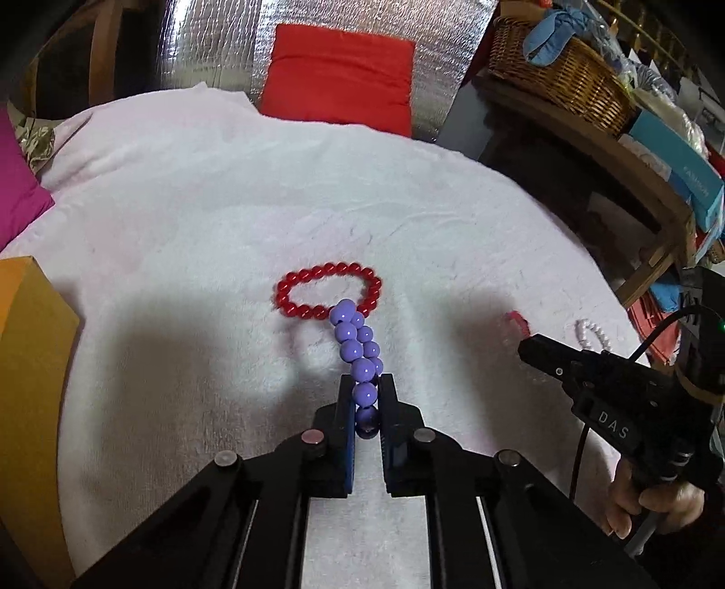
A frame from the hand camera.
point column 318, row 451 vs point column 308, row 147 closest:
Point column 318, row 451.
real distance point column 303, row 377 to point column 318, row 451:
3.0 in.
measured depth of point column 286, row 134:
14.7 in.
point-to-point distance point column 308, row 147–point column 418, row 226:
8.5 in.
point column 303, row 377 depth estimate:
5.7 in.
